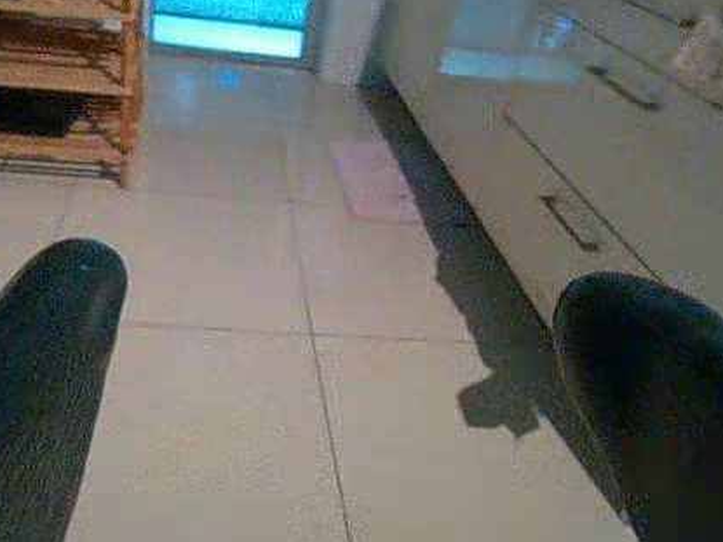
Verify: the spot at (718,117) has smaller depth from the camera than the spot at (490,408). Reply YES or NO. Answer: YES
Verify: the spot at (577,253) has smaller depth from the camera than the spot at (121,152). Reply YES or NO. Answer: YES
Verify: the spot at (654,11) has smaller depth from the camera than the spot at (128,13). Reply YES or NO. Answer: YES
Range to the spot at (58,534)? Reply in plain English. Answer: The spot at (58,534) sits 0.08 metres from the camera.
